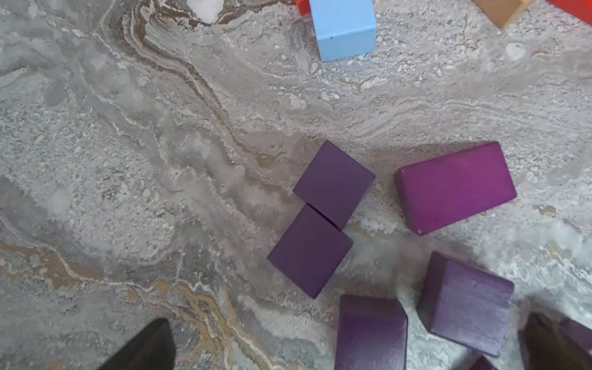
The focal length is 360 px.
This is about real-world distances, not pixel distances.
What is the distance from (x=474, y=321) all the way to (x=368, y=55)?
0.433 ft

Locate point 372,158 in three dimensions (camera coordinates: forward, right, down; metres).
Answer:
(0.188, 0.041, -0.014)

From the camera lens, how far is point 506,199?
171 millimetres

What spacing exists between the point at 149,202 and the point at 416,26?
0.170 m

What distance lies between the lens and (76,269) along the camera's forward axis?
0.210 metres

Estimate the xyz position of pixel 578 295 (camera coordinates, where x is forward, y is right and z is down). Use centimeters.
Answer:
(16.9, 14.2, 5.2)

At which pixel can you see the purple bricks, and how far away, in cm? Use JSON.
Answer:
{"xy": [455, 187], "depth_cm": 16.4}

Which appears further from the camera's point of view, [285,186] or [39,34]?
[39,34]

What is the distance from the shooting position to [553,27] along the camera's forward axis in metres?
0.173

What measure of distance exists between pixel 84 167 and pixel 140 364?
15.0cm

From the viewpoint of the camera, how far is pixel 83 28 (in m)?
0.217

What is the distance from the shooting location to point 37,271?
0.213 meters

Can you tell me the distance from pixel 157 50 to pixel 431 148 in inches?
6.35

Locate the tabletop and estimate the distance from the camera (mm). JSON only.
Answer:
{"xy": [64, 147], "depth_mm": 215}

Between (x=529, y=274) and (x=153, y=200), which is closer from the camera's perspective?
(x=529, y=274)

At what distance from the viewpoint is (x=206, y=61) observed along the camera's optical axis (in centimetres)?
20.4

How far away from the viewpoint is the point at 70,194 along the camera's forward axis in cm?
21.3

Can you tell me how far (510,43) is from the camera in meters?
0.177

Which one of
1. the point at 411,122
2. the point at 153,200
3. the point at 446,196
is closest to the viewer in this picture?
the point at 446,196
